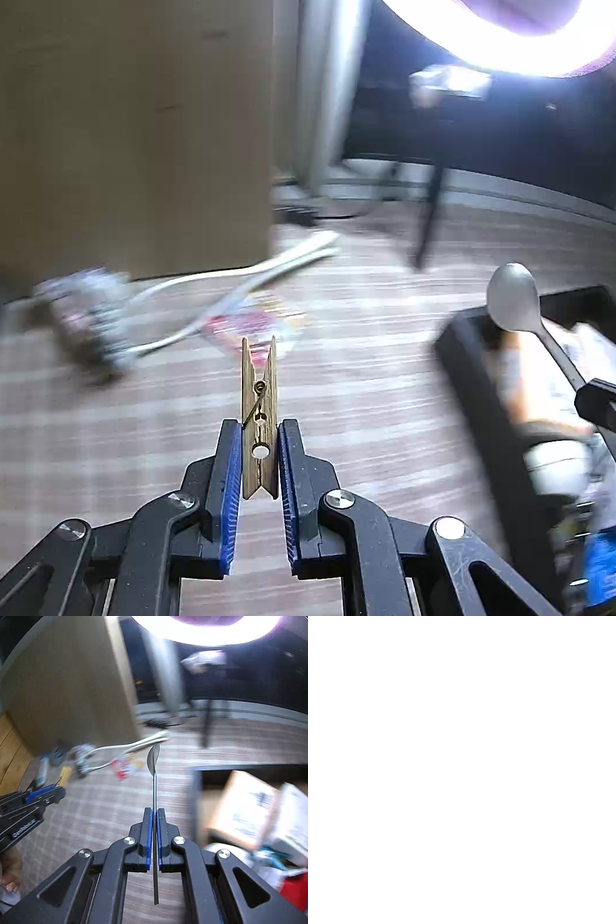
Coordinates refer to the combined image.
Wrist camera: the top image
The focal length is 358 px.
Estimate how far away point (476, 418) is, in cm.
24.2
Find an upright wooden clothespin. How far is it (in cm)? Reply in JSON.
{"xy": [260, 413], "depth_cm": 12.0}
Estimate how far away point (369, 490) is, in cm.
23.0
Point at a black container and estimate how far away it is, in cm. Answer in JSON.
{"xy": [459, 350], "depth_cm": 25.0}
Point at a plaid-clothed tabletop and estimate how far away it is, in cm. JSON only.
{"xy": [151, 437], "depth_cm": 24.3}
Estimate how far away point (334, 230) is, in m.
0.372
